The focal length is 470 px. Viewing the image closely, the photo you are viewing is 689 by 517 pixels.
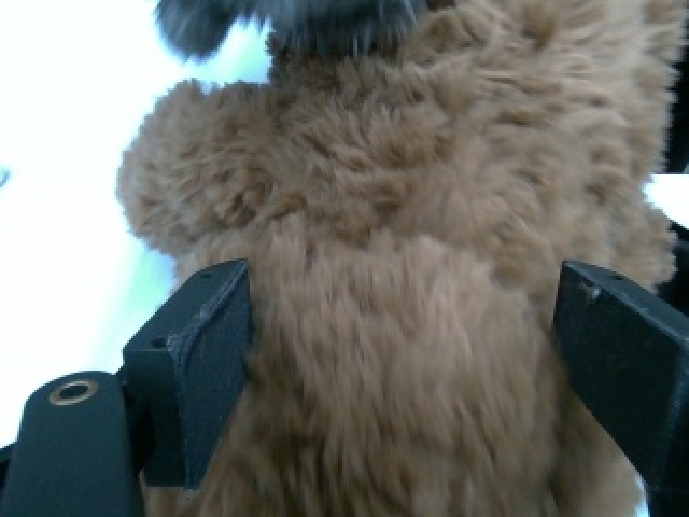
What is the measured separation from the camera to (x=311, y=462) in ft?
0.331

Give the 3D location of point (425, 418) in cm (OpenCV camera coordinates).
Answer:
(1.8, 3.6, 10.4)

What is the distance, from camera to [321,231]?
12.9 cm

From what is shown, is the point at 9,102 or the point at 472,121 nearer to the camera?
the point at 472,121

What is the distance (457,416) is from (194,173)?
0.347 ft

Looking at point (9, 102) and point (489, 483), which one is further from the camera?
point (9, 102)

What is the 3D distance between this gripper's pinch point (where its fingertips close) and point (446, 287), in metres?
0.011

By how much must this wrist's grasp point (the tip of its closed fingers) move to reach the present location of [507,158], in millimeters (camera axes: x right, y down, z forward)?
(31, -35, 15)

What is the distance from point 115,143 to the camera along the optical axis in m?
0.261

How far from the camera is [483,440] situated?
88 millimetres

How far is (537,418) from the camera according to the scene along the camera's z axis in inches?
3.56

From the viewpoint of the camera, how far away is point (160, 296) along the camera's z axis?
21.9cm

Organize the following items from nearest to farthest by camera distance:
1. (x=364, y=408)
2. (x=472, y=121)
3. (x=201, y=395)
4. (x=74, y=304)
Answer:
1. (x=201, y=395)
2. (x=364, y=408)
3. (x=472, y=121)
4. (x=74, y=304)

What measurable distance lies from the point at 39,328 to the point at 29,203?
7.2 cm

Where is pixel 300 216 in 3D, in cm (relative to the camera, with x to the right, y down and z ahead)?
(-1.2, -1.2, 13.1)

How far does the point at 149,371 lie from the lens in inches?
2.57

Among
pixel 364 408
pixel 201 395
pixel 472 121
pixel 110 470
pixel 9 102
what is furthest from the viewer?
pixel 9 102

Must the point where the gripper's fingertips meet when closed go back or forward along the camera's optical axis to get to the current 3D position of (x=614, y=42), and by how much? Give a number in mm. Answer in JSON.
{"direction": "forward", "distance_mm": 22}

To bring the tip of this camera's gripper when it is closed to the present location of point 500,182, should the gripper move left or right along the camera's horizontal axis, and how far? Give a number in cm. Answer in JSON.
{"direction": "right", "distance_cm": 2.9}

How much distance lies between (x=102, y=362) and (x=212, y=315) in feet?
0.517

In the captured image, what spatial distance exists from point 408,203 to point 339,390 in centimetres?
5.3

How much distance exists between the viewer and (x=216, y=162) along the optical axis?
0.145m

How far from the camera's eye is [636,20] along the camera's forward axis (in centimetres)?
13.6

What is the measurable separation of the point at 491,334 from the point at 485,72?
3.15 inches

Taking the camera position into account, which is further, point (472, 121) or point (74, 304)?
point (74, 304)

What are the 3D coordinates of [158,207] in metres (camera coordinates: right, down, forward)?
(-0.060, -0.016, 0.153)
